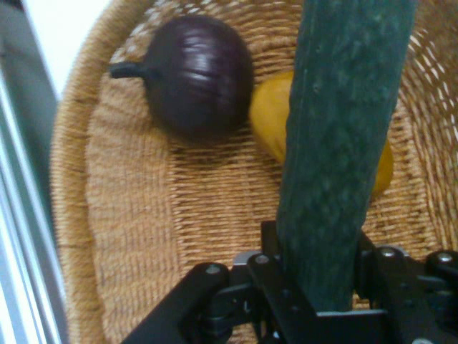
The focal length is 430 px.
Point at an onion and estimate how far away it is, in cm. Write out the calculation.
Position in the image: (193, 75)
Endpoints: (156, 32), (233, 131)
Span in pixels = √((233 - 156)² + (131 - 32)²) = 125 px
Physical span ≈ 7.6 cm
Depth = focal length × physical span / span in pixels = 430 × 7.6 / 125 = 26.1 cm
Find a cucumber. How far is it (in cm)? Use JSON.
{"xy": [340, 143], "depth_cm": 12.8}
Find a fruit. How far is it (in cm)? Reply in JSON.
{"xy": [268, 117], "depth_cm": 24.2}
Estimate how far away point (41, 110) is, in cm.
37.6
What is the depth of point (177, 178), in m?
0.32
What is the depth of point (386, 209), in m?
0.26
